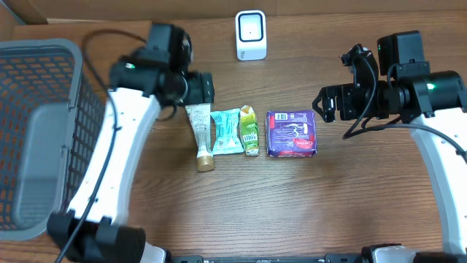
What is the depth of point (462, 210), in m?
0.40
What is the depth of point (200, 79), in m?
0.65
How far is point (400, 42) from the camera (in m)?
0.50
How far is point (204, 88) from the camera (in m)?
0.66
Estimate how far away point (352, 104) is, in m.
0.61
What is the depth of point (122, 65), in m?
0.48
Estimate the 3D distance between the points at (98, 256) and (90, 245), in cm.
1.8
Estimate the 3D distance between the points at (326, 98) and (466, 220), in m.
0.30
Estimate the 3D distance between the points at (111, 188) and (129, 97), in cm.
12.5
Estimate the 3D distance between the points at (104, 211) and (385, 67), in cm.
46.3
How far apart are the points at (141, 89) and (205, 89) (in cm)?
21.5
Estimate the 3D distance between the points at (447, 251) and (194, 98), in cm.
46.6
